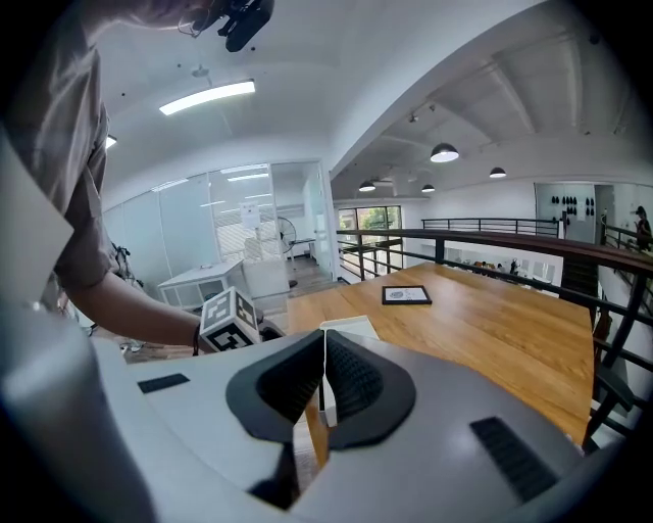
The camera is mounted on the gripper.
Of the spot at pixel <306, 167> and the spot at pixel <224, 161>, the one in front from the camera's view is the spot at pixel <224, 161>.
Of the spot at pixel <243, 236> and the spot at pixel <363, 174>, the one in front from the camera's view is the spot at pixel <243, 236>.
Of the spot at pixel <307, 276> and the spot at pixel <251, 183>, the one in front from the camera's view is the spot at pixel <251, 183>.
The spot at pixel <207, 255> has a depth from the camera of 2.26 m.
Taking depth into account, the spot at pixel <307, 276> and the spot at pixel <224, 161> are 2.75 m apart.
